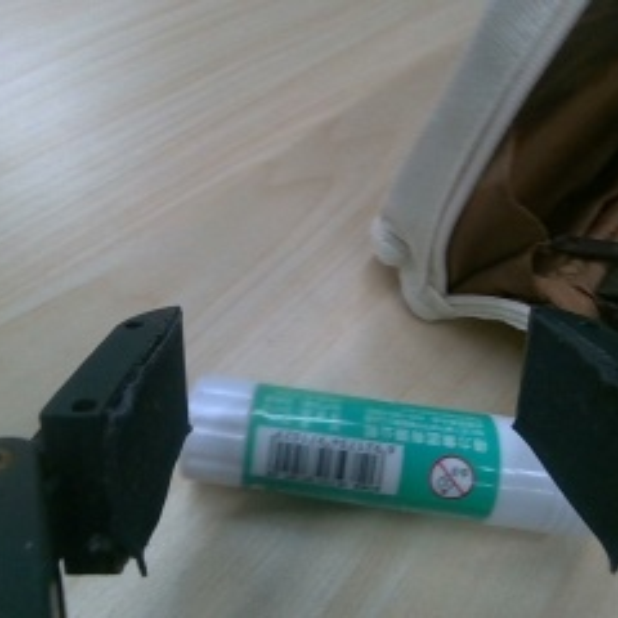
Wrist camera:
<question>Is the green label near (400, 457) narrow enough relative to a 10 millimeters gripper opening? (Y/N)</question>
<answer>N</answer>
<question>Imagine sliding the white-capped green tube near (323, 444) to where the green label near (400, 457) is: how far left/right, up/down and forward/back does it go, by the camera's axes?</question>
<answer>right 18 millimeters / down 3 millimeters / back 0 millimeters</answer>
